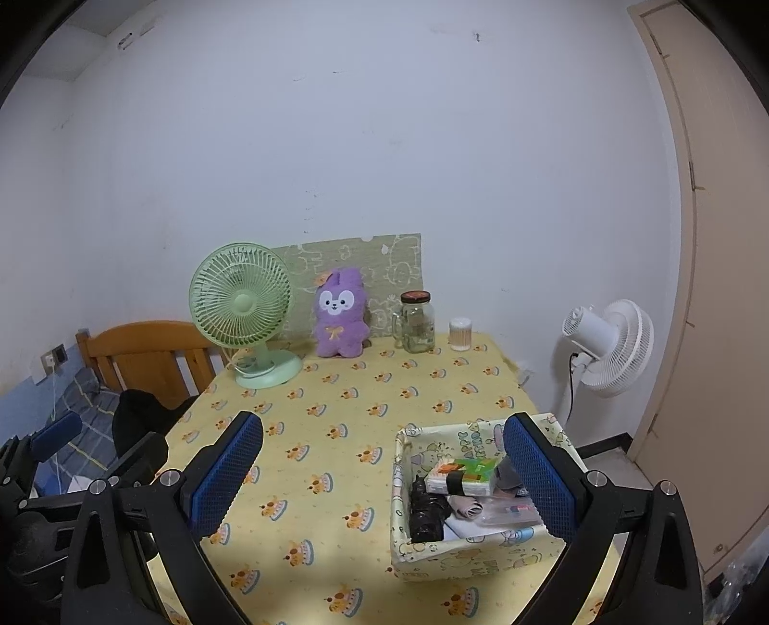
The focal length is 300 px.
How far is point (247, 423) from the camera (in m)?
0.097
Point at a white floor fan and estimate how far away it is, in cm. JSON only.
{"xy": [611, 346], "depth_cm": 62.2}
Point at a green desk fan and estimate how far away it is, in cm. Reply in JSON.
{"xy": [245, 308], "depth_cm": 51.4}
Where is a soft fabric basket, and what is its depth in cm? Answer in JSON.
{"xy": [404, 500], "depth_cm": 24.7}
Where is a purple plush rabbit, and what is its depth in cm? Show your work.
Location: (340, 315)
Opposite edges: (341, 269), (341, 356)
Size in the image = 356 - 269 = 87 px
True size ~ 22.3 cm
Distance from the camera = focal length * true size / size in the image = 300 * 22.3 / 87 = 76.9 cm
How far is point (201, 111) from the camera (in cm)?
57.7
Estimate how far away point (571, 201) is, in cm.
67.8
